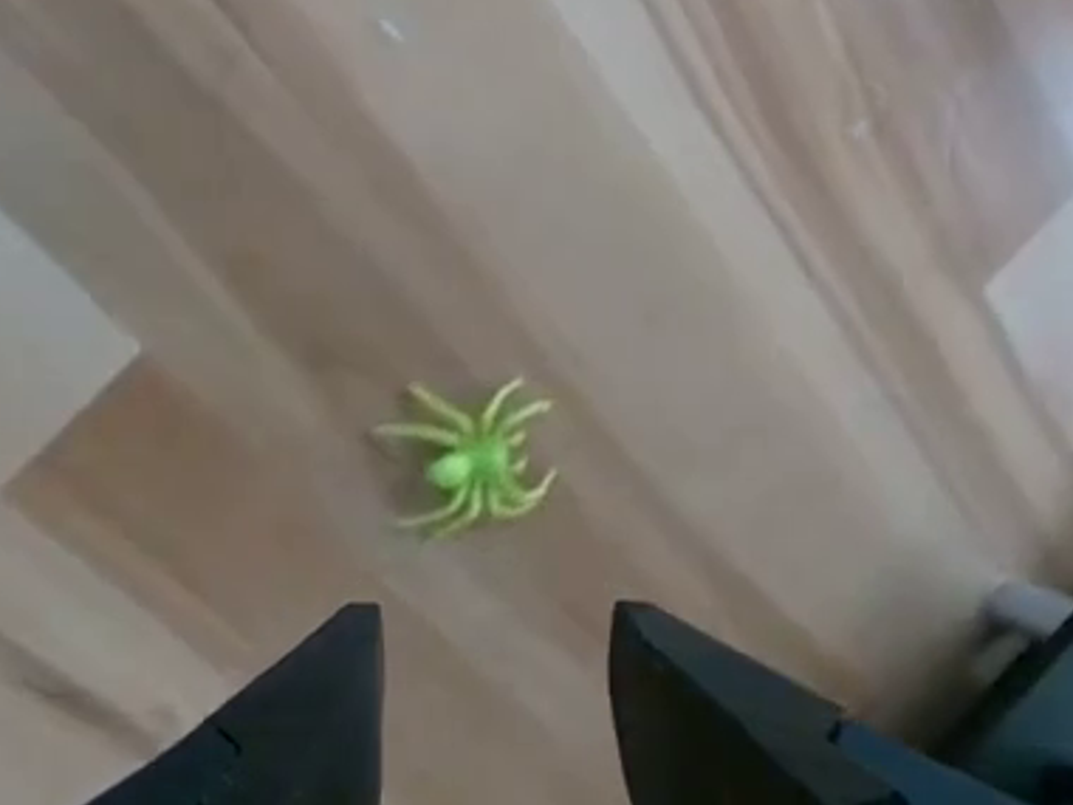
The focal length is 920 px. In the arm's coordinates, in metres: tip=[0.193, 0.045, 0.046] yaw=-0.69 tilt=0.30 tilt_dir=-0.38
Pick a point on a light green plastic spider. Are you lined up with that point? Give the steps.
Light green plastic spider: at (470, 464)
Going straight down, the gripper lands at: (390, 500)
Offset right in the picture: about 0.015 m
Offset up in the picture: about 0.006 m
Picture right, in the arm's axes = (cos(yaw), sin(yaw)) = (cos(-0.69), sin(-0.69)) = (0.771, -0.637)
Picture up, in the arm's axes = (-sin(yaw), cos(yaw)) = (0.637, 0.771)
Move = offset right * picture right + offset up * picture up = 0.015 * (0.771, -0.637) + 0.006 * (0.637, 0.771) = (0.015, -0.005) m
New position = tip + move = (0.193, 0.045) + (0.015, -0.005) = (0.208, 0.040) m
Length of the move = sqrt(0.015^2 + (-0.005)^2) = 0.016 m
Lined up (within 0.02 m)? 0.016 < 0.02, so yes
